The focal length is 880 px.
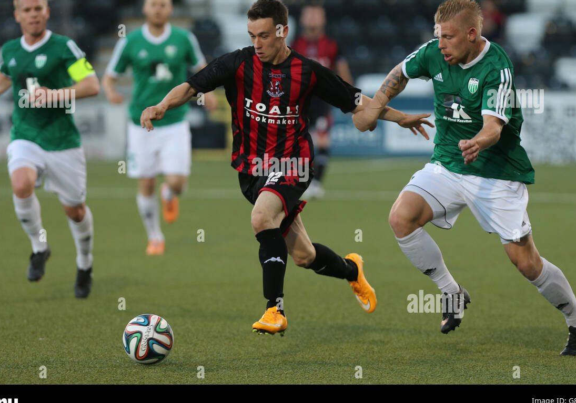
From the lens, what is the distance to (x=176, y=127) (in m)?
8.94

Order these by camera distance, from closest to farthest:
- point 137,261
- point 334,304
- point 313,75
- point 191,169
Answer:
point 313,75, point 334,304, point 137,261, point 191,169

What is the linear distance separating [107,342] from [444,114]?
2.39 m

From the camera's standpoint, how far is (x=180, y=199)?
42.3 ft

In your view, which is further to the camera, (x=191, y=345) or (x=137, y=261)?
(x=137, y=261)

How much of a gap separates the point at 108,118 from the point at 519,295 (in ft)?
43.5

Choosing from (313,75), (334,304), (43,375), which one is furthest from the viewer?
(334,304)

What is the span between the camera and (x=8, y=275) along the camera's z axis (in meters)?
7.45

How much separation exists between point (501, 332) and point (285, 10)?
7.86 ft

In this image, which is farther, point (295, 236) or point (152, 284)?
point (152, 284)

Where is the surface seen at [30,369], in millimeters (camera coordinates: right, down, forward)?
(-1332, 867, 4537)

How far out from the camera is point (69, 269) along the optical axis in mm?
7838

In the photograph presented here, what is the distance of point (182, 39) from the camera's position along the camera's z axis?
29.2 ft

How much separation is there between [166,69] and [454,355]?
196 inches

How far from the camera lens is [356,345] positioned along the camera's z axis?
5.16 meters

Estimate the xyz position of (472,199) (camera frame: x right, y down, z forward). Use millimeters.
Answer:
(1067, -9, 5088)

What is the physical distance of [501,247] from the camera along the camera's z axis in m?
9.09

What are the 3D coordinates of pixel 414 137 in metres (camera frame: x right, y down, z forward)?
(2.70, -1.35, 18.70)

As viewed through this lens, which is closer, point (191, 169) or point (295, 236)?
point (295, 236)

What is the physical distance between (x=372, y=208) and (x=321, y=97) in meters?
6.58

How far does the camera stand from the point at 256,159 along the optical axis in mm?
5313

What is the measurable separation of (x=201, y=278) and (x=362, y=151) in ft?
40.6

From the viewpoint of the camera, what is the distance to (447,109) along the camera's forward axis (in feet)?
16.7
